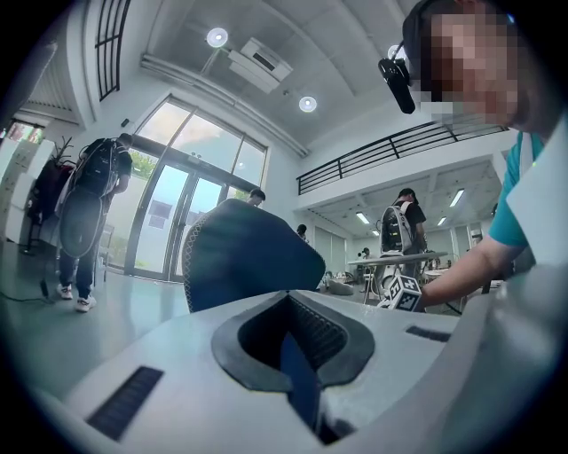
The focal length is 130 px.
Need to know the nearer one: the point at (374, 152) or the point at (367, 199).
The point at (374, 152)
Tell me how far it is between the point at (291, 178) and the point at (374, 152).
8.7 ft
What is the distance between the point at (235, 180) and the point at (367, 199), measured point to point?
12.4 ft
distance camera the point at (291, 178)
14.5 ft
